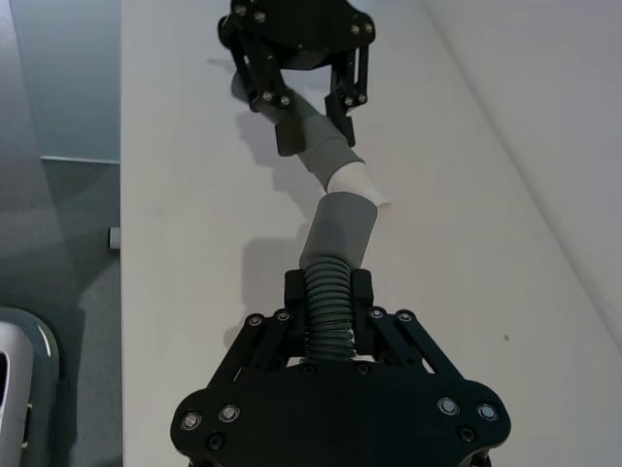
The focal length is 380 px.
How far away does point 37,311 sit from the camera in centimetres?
127.5

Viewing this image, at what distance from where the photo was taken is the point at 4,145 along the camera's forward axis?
55.60 inches

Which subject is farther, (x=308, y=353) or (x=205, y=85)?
(x=205, y=85)

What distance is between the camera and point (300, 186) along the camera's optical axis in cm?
36.6

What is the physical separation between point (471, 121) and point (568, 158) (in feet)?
0.433

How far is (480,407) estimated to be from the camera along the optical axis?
0.107 meters

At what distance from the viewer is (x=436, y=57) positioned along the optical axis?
1.904 feet

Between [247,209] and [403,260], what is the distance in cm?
15.8

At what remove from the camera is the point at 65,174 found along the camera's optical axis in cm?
152.0

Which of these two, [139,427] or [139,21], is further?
[139,21]

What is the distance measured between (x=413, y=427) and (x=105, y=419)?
1.353 m

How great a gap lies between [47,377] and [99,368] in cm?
14.1

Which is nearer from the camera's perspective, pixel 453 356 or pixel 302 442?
pixel 302 442

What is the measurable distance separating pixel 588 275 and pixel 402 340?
41.0 cm

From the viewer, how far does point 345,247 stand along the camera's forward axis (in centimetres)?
16.8

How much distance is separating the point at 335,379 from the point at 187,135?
30.4 centimetres

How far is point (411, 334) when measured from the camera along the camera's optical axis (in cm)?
14.3

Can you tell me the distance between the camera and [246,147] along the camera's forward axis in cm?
37.1

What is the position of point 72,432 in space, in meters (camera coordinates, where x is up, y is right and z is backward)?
(-0.601, -0.724, -1.138)

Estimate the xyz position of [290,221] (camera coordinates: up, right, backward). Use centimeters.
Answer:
(1.1, -2.0, -34.3)

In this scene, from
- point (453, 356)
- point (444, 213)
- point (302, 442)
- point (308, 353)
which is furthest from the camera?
point (444, 213)

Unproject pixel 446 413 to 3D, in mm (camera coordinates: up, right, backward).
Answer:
(-50, 37, -106)

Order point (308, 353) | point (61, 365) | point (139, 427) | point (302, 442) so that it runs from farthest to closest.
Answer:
point (61, 365), point (139, 427), point (308, 353), point (302, 442)
